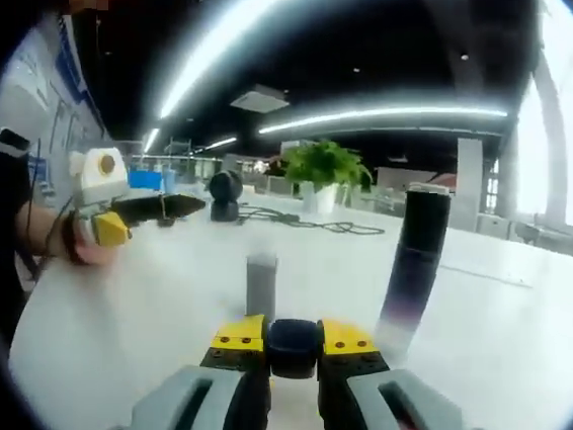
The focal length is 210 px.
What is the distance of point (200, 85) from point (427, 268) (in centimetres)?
410.4

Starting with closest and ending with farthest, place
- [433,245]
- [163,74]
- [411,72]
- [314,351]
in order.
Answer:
[314,351]
[433,245]
[411,72]
[163,74]

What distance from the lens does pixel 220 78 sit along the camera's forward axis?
9.507ft

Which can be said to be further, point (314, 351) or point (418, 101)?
point (418, 101)

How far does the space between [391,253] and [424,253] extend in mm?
312

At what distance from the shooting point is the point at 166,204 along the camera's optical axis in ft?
0.698

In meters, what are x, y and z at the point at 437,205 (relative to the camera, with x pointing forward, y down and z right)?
(0.099, -0.005, 0.085)

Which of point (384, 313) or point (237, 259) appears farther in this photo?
point (237, 259)

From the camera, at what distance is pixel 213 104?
384.4 centimetres

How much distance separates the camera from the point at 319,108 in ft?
12.525

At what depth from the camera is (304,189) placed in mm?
890

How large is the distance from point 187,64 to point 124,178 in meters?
3.270

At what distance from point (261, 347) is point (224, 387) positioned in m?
0.027

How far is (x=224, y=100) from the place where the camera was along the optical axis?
3.696 meters

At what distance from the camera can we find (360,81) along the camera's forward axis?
2649 mm

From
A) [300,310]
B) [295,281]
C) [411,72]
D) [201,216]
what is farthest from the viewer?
[411,72]

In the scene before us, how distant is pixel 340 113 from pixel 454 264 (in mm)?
4003

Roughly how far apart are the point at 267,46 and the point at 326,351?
301.9cm

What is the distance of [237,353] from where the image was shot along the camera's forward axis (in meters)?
0.068

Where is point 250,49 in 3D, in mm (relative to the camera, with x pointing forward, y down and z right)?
(2171, -2176, -518)

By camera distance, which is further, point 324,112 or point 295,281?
point 324,112

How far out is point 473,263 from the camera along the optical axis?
30.6 cm

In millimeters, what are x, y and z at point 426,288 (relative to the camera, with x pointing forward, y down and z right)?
(104, 45, 84)
